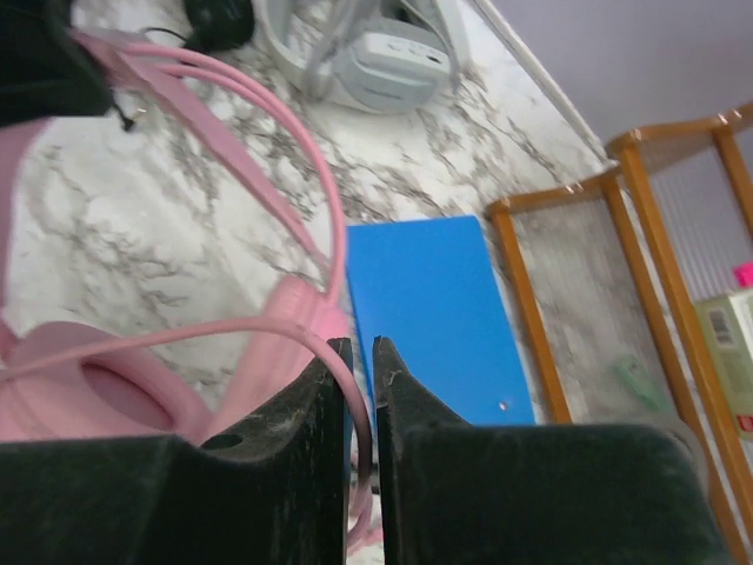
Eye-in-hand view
Q: In a mirror-image copy of the picture, is the grey-white headphones @ column 385, row 55 farther left than the small black headphones @ column 224, row 24?
A: yes
Q: Flicking between left and right images of a stereo camera here, which would appear to jump more: the pink headphones @ column 74, row 381 or the grey-white headphones @ column 385, row 55?
A: the pink headphones
Q: From the camera's view, does putting your hand on the right side of the grey-white headphones @ column 385, row 55 and pushing move the grey-white headphones @ column 385, row 55 toward the small black headphones @ column 224, row 24?
A: yes
